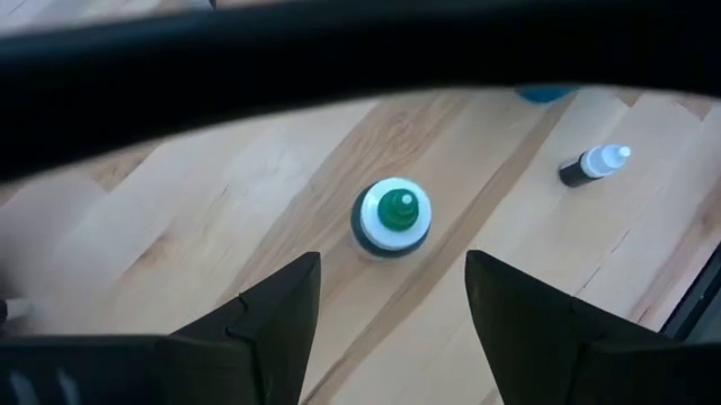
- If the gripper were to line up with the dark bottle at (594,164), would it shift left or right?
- right
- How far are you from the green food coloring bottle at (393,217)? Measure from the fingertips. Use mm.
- roughly 31mm
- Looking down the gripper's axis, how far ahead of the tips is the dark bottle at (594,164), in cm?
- roughly 11.1cm
